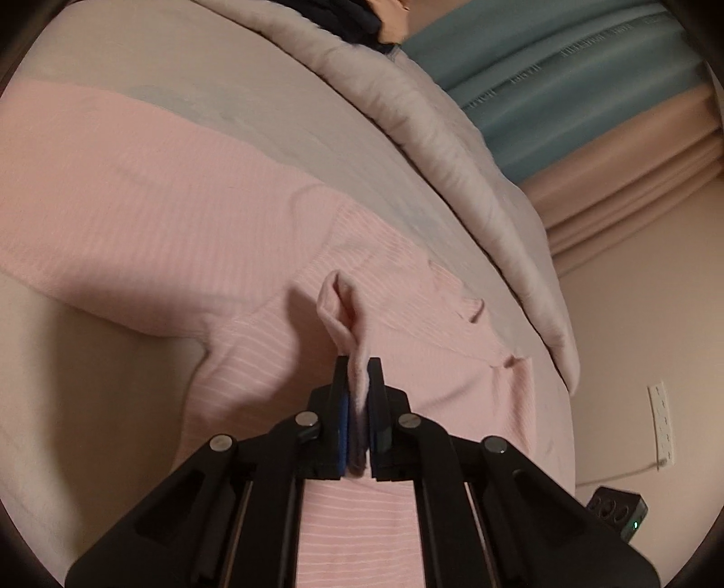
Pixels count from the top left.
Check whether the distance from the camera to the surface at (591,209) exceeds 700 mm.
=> Yes
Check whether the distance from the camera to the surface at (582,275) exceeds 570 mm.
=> Yes
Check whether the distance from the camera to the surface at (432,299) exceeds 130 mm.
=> Yes
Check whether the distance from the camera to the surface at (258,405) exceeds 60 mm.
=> Yes
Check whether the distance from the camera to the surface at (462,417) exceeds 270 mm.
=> No
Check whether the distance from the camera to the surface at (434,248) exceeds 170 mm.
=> Yes
